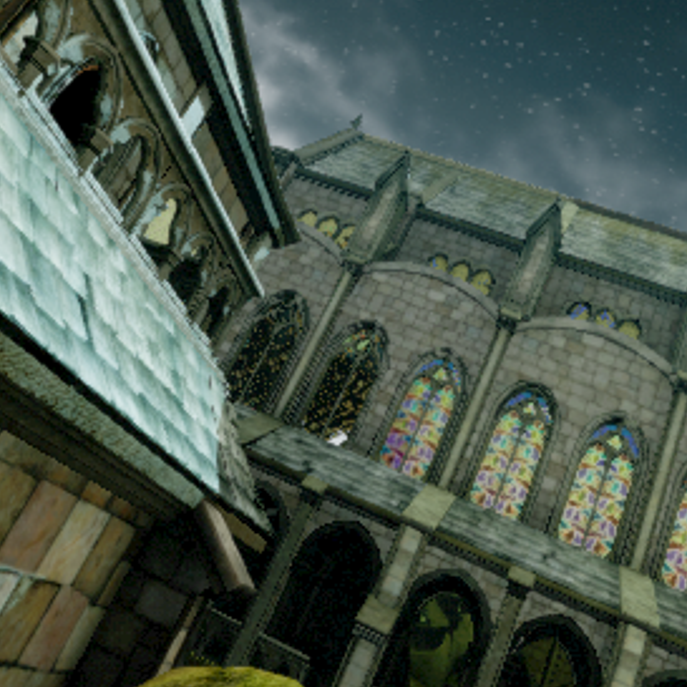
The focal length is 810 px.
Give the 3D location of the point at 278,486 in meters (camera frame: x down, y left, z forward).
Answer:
(3.96, 1.82, 23.72)

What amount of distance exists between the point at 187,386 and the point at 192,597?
1.99m

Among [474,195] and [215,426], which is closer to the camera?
[215,426]

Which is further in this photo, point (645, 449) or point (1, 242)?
point (645, 449)

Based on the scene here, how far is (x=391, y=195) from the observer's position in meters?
30.0

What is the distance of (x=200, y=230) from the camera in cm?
853

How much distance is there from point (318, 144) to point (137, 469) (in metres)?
33.2

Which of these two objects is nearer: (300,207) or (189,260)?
(189,260)

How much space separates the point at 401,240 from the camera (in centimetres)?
3277

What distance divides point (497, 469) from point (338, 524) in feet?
67.5

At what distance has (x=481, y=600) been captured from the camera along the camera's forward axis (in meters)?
21.9

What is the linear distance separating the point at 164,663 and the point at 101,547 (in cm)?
134

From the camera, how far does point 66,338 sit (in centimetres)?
510

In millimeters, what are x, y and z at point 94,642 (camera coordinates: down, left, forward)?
(2599, 2189, 7576)

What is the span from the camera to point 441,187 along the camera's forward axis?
36255mm

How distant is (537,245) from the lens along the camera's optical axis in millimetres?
28462

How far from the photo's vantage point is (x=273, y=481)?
23.8 metres

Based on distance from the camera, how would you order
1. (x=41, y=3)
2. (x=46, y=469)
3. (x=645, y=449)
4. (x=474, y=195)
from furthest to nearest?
(x=474, y=195), (x=645, y=449), (x=46, y=469), (x=41, y=3)

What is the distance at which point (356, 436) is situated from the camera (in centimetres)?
2682

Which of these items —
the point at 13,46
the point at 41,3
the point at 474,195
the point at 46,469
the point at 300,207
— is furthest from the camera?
the point at 474,195

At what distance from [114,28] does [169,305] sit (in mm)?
3013

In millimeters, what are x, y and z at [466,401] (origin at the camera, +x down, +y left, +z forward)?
(1756, -4081, 26525)

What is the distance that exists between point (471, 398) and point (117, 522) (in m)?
20.2
